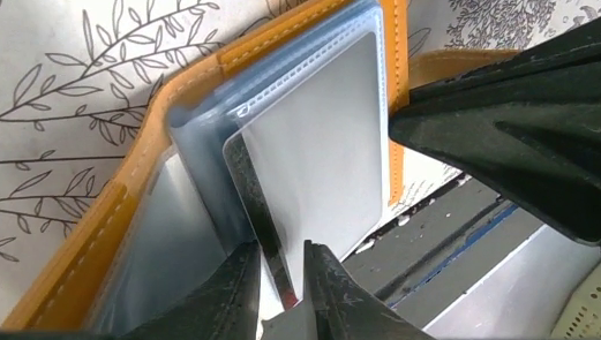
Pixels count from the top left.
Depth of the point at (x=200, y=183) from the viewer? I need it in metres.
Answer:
0.12 metres
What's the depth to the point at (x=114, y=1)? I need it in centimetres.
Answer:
10 centimetres
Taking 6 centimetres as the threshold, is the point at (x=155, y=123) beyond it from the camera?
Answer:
yes
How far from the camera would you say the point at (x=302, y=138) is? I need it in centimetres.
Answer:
13 centimetres
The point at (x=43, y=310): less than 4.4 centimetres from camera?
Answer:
no
